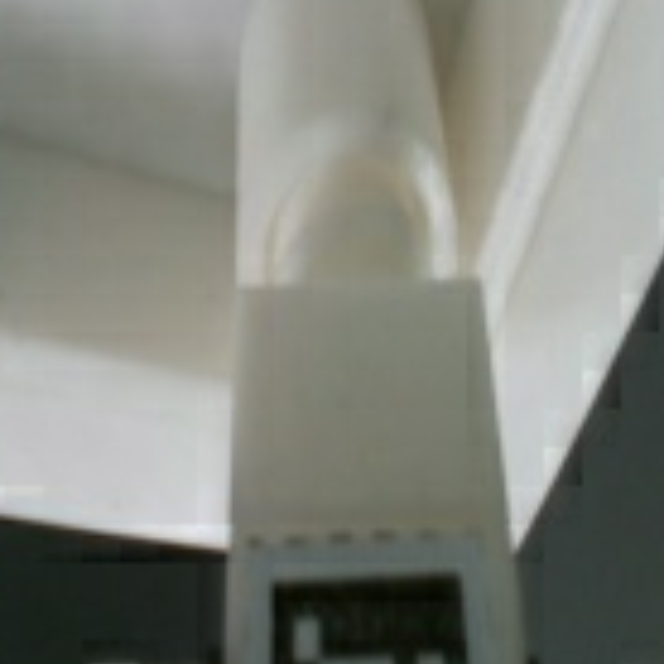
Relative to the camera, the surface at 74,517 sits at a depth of 138 millimetres.
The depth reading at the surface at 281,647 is 72 millimetres.
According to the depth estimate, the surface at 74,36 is 124 millimetres from the camera.
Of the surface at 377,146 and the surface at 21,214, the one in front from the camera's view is the surface at 377,146.
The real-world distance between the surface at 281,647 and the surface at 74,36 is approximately 78 millimetres.
